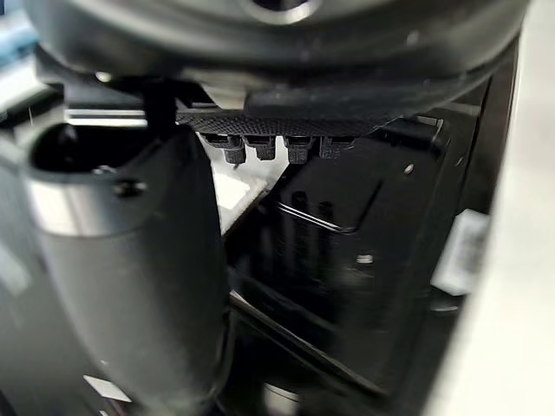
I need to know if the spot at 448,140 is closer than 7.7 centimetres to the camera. Nope.
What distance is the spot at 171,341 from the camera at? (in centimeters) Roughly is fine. 6
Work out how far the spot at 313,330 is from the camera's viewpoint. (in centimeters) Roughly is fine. 13
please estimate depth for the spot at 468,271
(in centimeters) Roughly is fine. 14
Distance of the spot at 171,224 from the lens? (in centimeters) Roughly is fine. 5
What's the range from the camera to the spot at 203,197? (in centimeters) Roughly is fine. 6
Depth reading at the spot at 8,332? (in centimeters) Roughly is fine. 14
